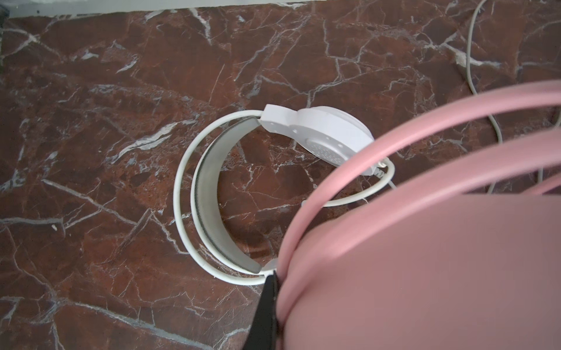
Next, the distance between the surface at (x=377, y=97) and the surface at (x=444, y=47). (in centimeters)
12.5 centimeters
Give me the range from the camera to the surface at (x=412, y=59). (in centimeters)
28.5 centimeters
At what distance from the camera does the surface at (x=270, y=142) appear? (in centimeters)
27.0 centimeters
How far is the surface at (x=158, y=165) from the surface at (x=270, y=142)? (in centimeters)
15.3 centimeters
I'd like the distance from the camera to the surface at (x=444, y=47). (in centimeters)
28.7 centimeters
